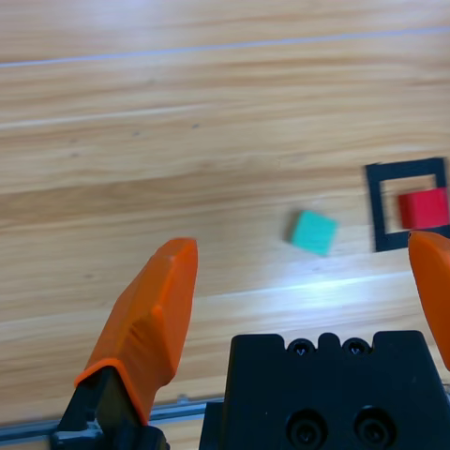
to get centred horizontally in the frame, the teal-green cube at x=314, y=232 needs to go left.
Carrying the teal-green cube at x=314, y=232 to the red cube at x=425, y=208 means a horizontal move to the right in the frame.
